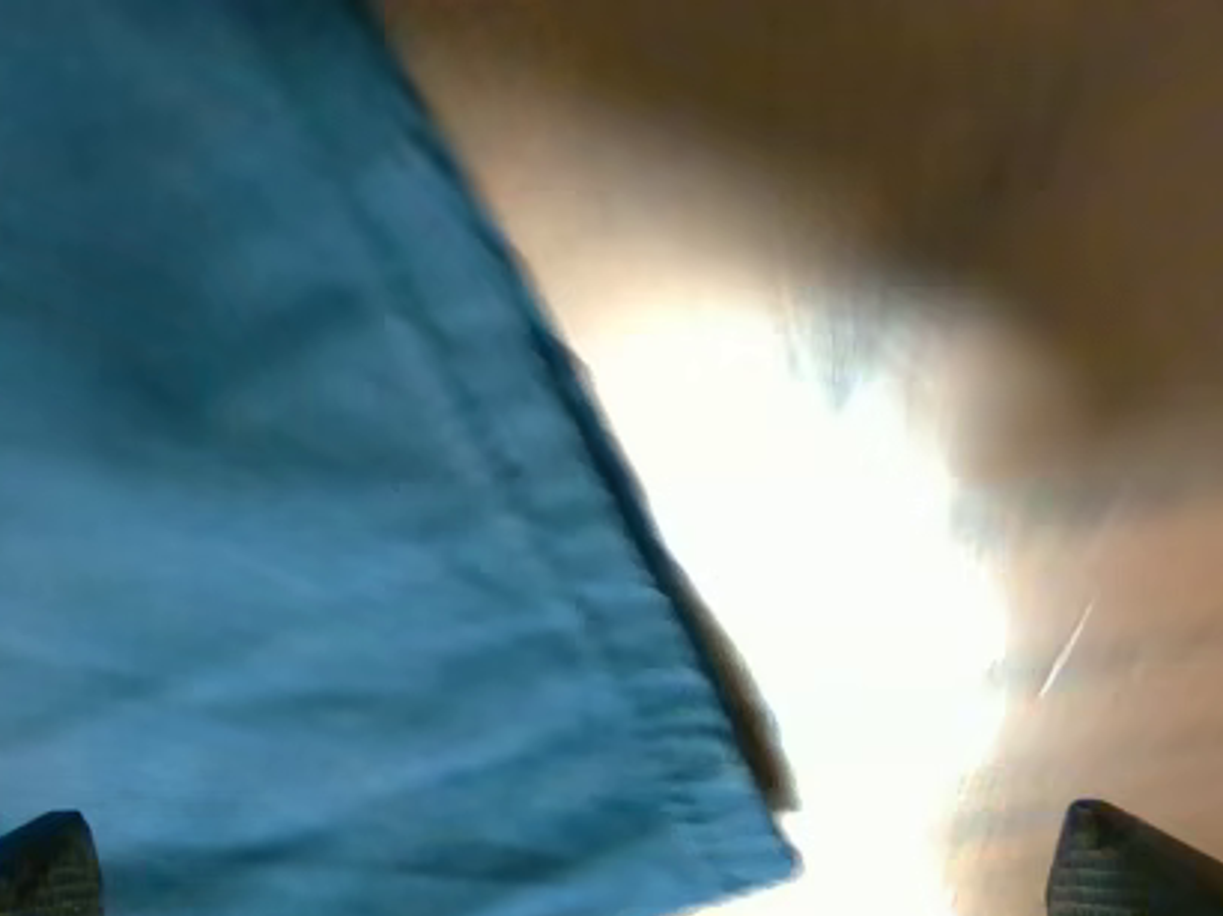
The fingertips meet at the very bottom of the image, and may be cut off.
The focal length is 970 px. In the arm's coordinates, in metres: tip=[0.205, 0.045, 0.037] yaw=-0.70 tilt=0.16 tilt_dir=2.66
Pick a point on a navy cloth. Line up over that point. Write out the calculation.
Navy cloth: pixel (135, 532)
Where the gripper would land: (625, 615)
Gap right in the image ≈ -0.075 m
Gap up in the image ≈ 0.007 m
Image right, in the arm's axes = (cos(yaw), sin(yaw)) = (cos(-0.70), sin(-0.70)) = (0.765, -0.644)
Image up, in the arm's axes = (-sin(yaw), cos(yaw)) = (0.644, 0.765)
Move = gap right × image right + gap up × image up = -0.075 × (0.765, -0.644) + 0.007 × (0.644, 0.765) = (-0.053, 0.054) m
New position = tip + move = (0.205, 0.045) + (-0.053, 0.054) = (0.152, 0.099) m
Distance to move = √((-0.053)² + 0.054²) = 0.076 m
Lined up to begin with (within 0.02 m)? 0.076 ≥ 0.02, so no
